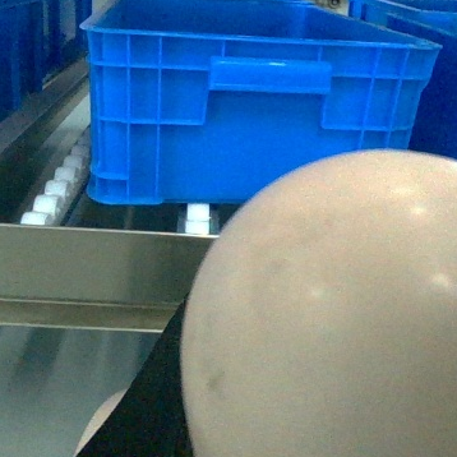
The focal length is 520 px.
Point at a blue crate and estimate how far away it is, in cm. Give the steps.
Pixel: (221, 93)
Endpoints: (92, 98), (418, 98)
Span in pixels = 418 - 92 = 326 px
True span ≈ 30.0 cm
Distance from the camera = focal length · true span / span in pixels = 520 · 30.0 / 326 = 47.9 cm
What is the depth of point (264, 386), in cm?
6.9
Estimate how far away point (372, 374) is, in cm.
6.3
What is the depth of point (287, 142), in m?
0.489
